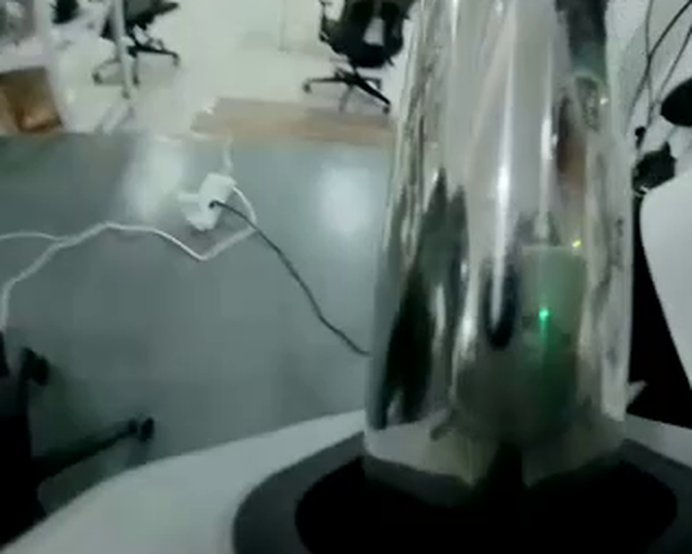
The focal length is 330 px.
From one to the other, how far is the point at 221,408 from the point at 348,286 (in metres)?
0.516

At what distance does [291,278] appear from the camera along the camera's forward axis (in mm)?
1129

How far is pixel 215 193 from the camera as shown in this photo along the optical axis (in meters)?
1.243

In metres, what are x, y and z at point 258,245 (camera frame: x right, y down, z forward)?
(-0.297, -0.103, 1.185)

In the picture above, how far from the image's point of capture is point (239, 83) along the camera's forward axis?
2340 millimetres

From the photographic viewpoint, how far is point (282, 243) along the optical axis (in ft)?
3.937

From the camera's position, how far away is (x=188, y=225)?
3.922 feet

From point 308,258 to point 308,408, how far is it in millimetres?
489

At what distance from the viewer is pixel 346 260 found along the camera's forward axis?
118.6cm

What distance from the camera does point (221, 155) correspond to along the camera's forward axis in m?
1.405

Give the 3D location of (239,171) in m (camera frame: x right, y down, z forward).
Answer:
(-0.445, -0.409, 1.366)

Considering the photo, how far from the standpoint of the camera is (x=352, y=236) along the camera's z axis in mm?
1250
